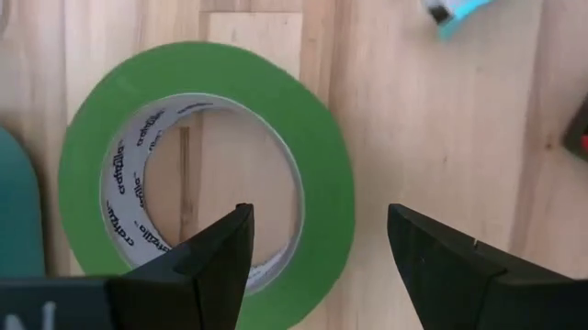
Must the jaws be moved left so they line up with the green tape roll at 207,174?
yes
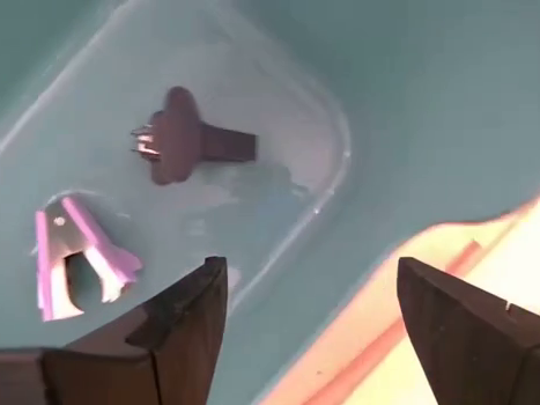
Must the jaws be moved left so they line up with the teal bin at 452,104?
no
